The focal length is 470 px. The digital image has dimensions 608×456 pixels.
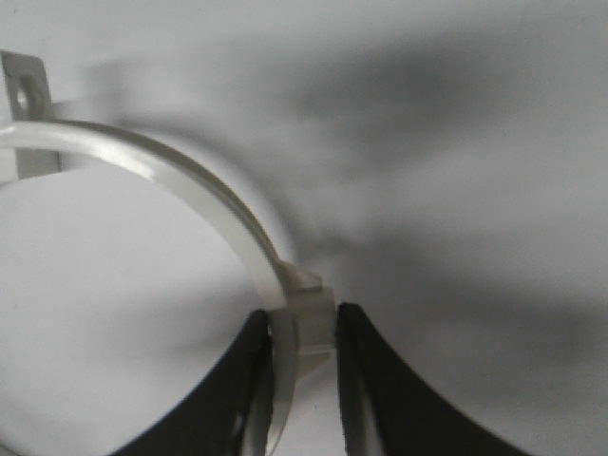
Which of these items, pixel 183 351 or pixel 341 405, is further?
pixel 183 351

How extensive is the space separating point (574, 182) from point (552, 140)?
0.049ft

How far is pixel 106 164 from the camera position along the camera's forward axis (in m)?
0.147

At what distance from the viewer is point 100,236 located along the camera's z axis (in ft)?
0.497

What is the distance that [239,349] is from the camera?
92mm

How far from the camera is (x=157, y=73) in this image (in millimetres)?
141

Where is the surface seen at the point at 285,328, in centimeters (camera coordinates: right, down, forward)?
(-0.4, 2.6, 10.9)

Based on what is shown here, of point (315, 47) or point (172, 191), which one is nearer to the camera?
point (172, 191)

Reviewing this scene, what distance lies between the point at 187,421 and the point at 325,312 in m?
0.051

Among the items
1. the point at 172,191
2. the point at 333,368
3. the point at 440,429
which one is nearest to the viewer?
the point at 440,429

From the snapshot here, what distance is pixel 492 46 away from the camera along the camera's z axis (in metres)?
0.136

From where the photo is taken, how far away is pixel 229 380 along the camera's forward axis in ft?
0.266

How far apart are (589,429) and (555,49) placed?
0.123 metres

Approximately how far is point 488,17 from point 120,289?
0.460ft

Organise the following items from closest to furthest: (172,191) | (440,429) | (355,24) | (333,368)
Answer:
(440,429) < (172,191) < (355,24) < (333,368)

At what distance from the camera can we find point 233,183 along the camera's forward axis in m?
0.147

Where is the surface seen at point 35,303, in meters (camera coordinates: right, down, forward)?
(-0.088, 0.029, 0.157)

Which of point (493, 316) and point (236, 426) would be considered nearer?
point (236, 426)

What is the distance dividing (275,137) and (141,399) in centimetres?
10.0

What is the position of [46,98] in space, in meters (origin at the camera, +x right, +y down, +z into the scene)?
(-0.068, -0.032, 0.126)

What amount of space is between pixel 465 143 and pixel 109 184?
11.0cm

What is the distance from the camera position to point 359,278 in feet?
0.492

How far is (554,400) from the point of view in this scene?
0.155 meters
